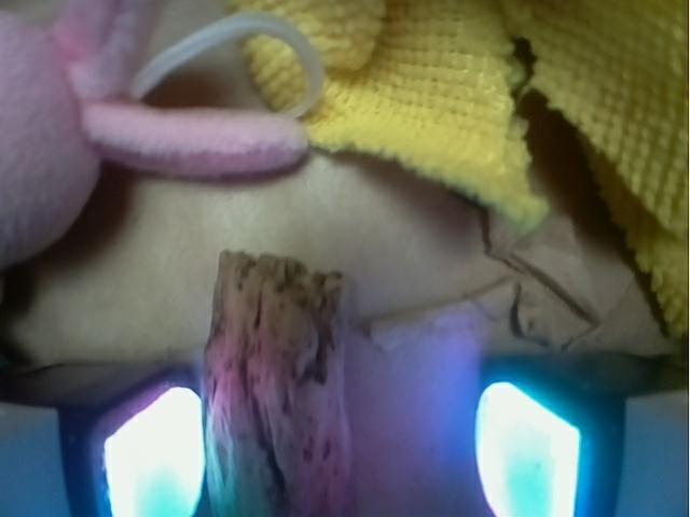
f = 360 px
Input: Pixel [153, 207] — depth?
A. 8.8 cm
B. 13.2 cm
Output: A. 8.8 cm
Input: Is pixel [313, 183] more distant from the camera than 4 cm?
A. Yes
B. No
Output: A. Yes
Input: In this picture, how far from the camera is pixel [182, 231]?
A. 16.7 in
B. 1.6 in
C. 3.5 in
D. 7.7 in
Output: C. 3.5 in
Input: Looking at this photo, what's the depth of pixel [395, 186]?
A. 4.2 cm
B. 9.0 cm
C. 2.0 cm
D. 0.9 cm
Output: B. 9.0 cm
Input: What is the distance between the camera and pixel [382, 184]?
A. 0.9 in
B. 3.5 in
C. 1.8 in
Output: B. 3.5 in
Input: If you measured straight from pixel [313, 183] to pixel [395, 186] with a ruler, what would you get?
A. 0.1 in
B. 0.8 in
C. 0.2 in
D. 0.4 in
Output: B. 0.8 in
